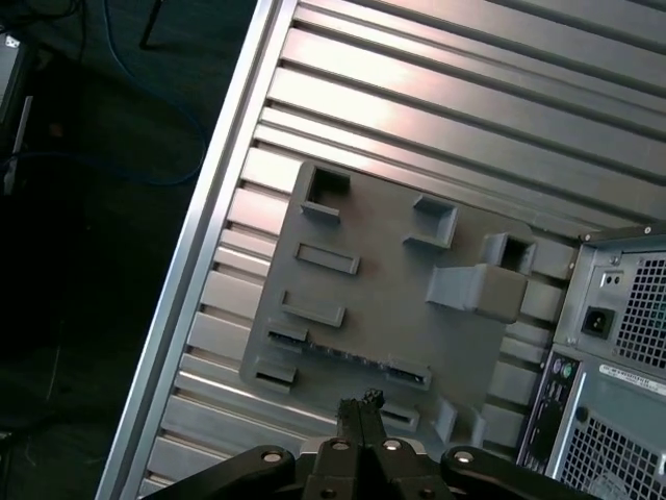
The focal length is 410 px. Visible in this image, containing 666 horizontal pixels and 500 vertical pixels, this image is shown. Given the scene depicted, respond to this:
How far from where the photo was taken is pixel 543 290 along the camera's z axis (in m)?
0.373

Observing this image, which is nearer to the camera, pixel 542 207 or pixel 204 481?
pixel 204 481

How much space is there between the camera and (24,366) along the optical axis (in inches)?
46.41

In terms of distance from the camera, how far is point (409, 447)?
0.384ft

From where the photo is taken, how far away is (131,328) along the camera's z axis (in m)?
1.176

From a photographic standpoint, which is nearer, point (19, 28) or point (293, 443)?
point (293, 443)

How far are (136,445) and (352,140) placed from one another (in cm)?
34.2

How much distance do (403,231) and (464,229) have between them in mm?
55

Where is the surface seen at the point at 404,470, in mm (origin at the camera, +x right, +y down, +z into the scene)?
(18, 54, 103)

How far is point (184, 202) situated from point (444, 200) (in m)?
1.008

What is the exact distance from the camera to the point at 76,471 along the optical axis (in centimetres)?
117.0

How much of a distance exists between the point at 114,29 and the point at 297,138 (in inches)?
47.45

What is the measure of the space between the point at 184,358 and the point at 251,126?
222 millimetres

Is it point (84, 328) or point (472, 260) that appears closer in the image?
point (472, 260)

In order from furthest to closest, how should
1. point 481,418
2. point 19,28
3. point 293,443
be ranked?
point 19,28, point 293,443, point 481,418

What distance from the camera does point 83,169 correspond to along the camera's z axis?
3.969 feet

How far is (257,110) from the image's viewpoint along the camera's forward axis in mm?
383

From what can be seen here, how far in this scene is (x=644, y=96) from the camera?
14.91 inches

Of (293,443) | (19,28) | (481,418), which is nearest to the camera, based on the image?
(481,418)

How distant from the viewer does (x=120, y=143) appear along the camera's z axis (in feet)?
3.995

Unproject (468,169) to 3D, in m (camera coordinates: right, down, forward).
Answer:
(0.126, -0.079, 0.378)

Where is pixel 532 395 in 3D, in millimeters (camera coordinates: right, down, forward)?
(181, 126, 369)

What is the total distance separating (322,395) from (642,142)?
0.374 metres
